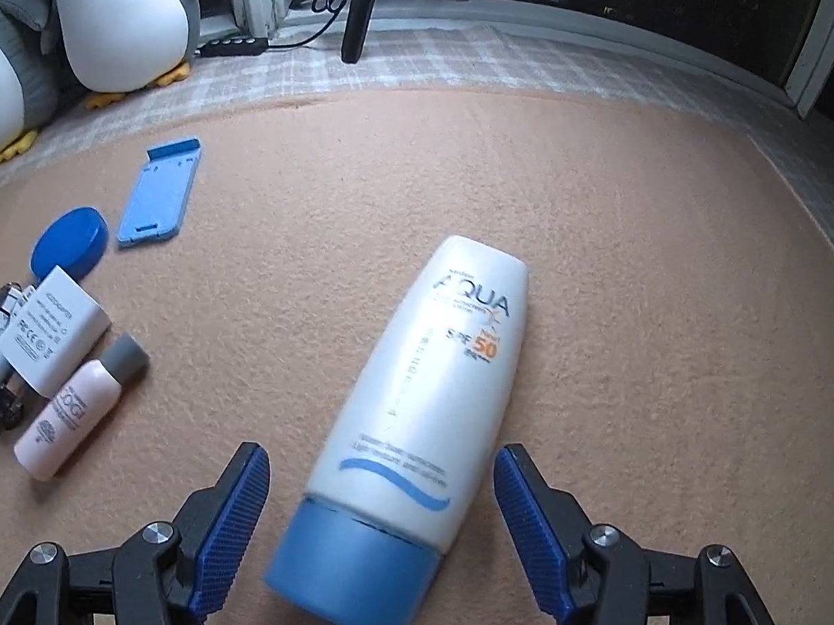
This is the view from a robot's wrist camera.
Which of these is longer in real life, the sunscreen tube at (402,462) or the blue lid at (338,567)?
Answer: the sunscreen tube
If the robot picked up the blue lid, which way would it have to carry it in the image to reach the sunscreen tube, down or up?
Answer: up
